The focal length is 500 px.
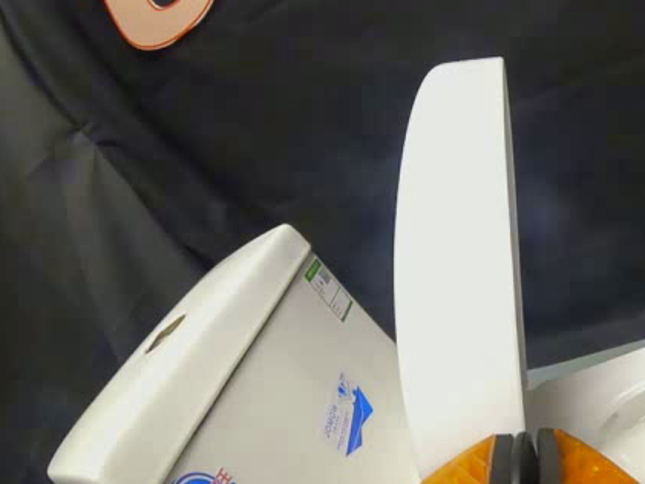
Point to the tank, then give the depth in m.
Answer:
[248,406], 0.352 m

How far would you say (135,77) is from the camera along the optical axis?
1.048m

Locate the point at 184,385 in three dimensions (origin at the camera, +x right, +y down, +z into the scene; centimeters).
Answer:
(-10.2, 10.7, 32.6)

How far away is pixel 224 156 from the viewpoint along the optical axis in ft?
3.516

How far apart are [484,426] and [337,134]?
872 millimetres

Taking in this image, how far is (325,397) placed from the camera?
406 mm

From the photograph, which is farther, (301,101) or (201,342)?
(301,101)

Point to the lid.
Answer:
(454, 261)

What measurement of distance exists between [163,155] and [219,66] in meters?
0.300

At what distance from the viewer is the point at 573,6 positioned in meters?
0.678

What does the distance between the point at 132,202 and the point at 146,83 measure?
0.297 metres

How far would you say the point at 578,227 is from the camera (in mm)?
891

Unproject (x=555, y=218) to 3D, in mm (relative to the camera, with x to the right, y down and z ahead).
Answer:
(448, -54, 897)

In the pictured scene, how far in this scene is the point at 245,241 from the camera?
120.0 centimetres

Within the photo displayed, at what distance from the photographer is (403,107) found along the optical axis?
876mm

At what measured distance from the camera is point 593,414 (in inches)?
17.05

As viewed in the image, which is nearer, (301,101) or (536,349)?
(301,101)

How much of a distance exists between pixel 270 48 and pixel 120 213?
1.697 feet

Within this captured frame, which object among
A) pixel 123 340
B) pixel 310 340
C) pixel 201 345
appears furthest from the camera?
pixel 123 340
